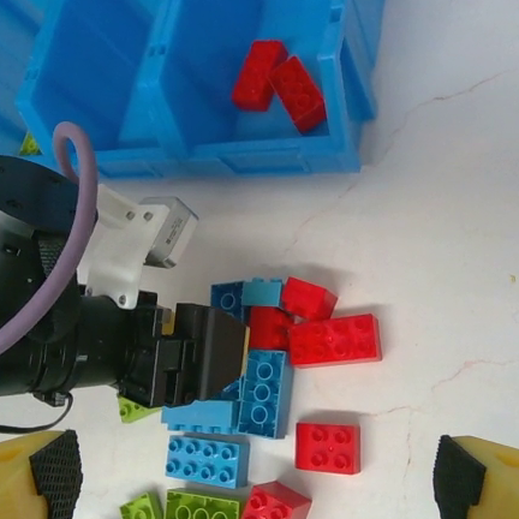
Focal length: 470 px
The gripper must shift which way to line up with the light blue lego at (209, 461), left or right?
left
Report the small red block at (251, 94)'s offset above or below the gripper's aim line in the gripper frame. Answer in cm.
4 up
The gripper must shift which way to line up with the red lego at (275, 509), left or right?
right
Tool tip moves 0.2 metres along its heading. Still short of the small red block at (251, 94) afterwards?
Yes.
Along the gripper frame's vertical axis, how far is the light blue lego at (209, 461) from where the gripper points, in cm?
21 down
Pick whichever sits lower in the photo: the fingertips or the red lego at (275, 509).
The red lego at (275, 509).
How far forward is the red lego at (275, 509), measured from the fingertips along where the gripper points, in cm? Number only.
14
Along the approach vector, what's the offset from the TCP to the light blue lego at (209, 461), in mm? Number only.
190
